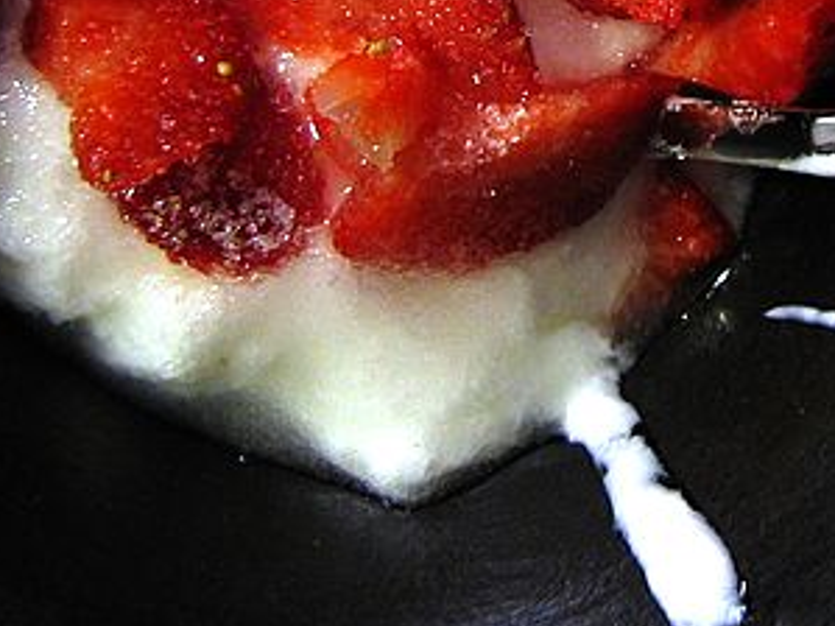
<question>how far the red strawberry slice seen at <501, 177> from the spot at pixel <163, 93>
Measure in centimetres. Return JSON.</question>
<answer>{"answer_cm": 3.3}</answer>
<question>Looking at this photo, what's the depth of the red strawberry slice seen at <501, 177> in centimetres? Return JSON.</question>
<answer>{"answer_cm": 35.2}</answer>
<question>Please report the distance between the lens and the spot at pixel <691, 294>. Measure in centimetres. Return JSON.</question>
<answer>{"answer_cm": 37.7}</answer>
<question>Is the spot at pixel <163, 93> less than 20 cm from the camera? Return JSON.</question>
<answer>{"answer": false}</answer>
